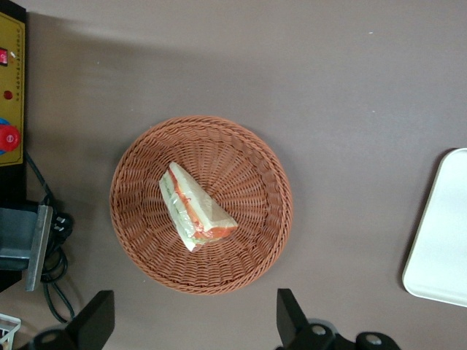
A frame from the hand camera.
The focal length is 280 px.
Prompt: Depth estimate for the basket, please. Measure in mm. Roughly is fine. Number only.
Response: 451

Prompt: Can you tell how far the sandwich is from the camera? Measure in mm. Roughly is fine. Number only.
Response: 392

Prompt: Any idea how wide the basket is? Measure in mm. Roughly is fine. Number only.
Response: 287

